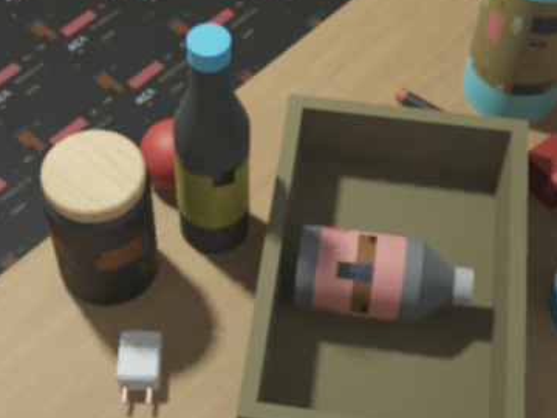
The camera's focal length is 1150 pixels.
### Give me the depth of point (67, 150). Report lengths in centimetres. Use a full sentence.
Measured from the camera, point (67, 150) is 86.2 cm away.

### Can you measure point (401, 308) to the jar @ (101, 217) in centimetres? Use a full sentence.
The segment joining point (401, 308) and the jar @ (101, 217) has a length of 24.3 cm.

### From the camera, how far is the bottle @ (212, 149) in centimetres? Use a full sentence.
Along the camera's viewing axis, the bottle @ (212, 149) is 85.8 cm out.

